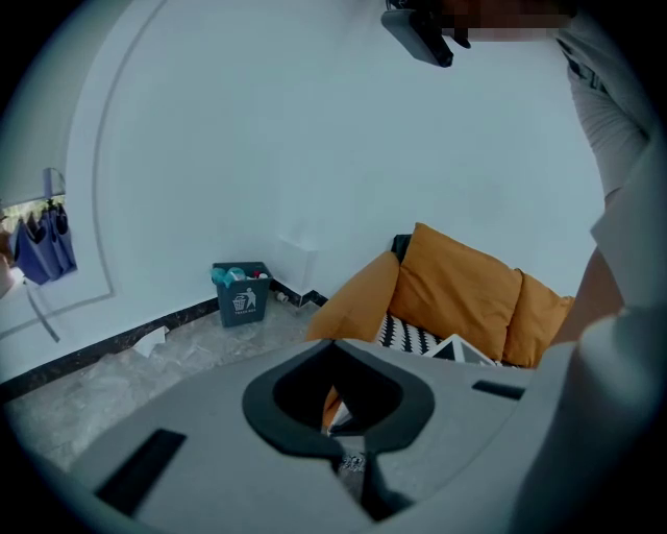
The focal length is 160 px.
distance from camera to the point at (x=347, y=161)?
Options: 495 mm | 1042 mm | 718 mm
718 mm
Say the depth of the point at (x=236, y=233).
Options: 694 mm | 422 mm
694 mm
What's the camera's distance to the point at (x=415, y=179)?
Options: 279 mm | 415 mm | 617 mm | 188 mm
617 mm
What's the camera depth reading for the point at (x=213, y=244)?
Options: 1316 mm | 618 mm
618 mm
If you measured from the camera, would the point at (x=289, y=255) or the point at (x=256, y=302) be closer?
Options: the point at (x=256, y=302) | the point at (x=289, y=255)
the point at (x=256, y=302)
Is the point at (x=244, y=297) more distant from the camera than 300 mm?
Options: No | Yes
Yes
How far is the point at (x=289, y=255) away from the point at (x=256, y=302)?
Options: 629 mm | 337 mm
337 mm
